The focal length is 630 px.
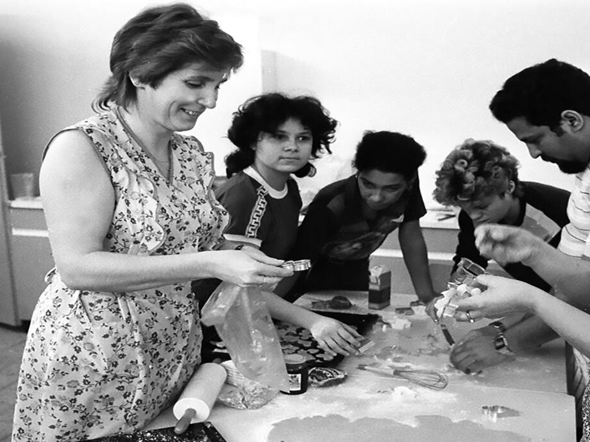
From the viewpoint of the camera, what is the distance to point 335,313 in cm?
184

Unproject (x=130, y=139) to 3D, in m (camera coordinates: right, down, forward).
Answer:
(-0.31, -0.16, 1.26)

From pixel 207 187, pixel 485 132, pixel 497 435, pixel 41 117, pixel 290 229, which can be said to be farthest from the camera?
pixel 41 117

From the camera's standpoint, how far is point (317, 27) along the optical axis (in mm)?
3088

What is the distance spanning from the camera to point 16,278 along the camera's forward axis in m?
3.79

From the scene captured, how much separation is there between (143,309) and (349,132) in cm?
200

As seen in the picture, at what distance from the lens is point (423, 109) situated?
2.92m

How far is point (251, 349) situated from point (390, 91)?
6.31 feet

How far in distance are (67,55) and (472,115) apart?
226 centimetres

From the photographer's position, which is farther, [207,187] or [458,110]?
[458,110]

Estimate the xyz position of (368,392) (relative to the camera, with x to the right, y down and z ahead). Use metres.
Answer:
(0.16, 0.37, 1.36)

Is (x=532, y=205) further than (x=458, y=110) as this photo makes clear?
No

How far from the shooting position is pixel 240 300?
1.35m

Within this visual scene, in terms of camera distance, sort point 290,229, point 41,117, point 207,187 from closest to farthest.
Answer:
1. point 207,187
2. point 290,229
3. point 41,117

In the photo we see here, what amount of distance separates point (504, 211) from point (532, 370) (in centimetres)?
80

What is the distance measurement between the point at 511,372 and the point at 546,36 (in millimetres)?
1762

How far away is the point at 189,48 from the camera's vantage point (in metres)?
1.24

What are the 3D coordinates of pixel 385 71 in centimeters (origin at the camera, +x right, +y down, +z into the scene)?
(43, -72, 299)

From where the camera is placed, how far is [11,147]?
3.93 m

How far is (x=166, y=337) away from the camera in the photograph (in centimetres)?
130

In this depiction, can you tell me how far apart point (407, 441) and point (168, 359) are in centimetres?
51

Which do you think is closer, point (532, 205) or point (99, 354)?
point (99, 354)

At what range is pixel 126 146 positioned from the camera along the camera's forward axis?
4.08 feet
